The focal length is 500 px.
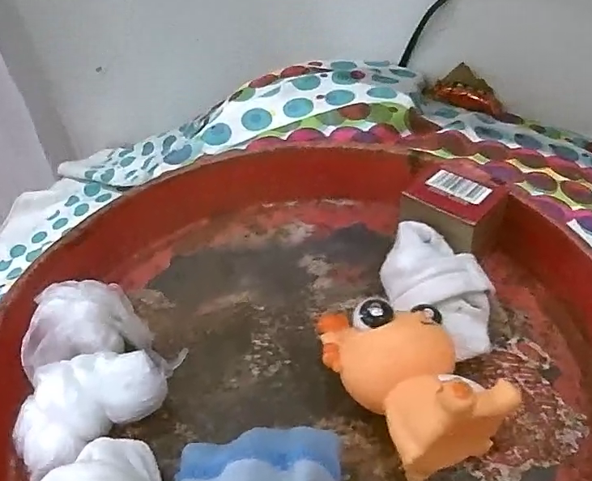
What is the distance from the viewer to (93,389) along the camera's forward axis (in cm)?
18.3

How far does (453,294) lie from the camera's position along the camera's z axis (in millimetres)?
212

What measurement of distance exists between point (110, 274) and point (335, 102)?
229 millimetres

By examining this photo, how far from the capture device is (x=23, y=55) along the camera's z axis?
2.380ft

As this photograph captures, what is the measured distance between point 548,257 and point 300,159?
15.9 centimetres

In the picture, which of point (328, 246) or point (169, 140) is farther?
point (169, 140)

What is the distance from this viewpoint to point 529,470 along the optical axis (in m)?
0.175

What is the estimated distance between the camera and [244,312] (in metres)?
0.255

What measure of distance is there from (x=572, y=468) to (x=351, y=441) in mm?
100

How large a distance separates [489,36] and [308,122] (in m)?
0.195

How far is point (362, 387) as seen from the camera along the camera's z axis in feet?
0.588

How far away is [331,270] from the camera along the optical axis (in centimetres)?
27.5

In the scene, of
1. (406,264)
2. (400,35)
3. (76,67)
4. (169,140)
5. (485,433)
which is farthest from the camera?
(76,67)

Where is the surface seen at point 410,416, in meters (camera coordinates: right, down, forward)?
(0.040, 0.059, 0.160)

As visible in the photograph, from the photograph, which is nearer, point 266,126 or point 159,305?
point 159,305

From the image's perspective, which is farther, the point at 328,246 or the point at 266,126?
the point at 266,126

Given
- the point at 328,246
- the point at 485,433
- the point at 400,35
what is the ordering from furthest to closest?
the point at 400,35, the point at 328,246, the point at 485,433

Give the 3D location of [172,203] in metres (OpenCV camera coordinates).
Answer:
(-0.076, -0.025, 0.307)

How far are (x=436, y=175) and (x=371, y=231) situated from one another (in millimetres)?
56

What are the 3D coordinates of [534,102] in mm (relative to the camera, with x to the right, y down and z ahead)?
(219, -142, 419)

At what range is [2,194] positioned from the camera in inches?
43.24

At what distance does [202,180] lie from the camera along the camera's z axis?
0.312 m

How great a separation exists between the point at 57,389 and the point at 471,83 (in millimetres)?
420
